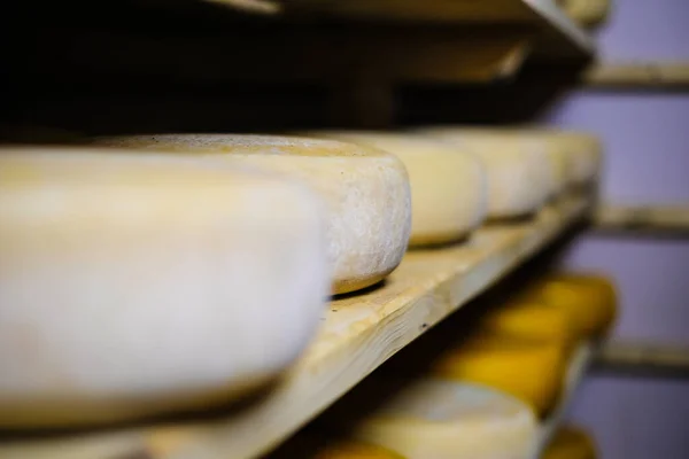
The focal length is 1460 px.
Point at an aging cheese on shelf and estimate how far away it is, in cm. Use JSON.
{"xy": [335, 180], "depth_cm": 124.0}
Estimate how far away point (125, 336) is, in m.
0.996
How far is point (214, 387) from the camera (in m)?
1.029
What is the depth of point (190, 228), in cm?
100.8
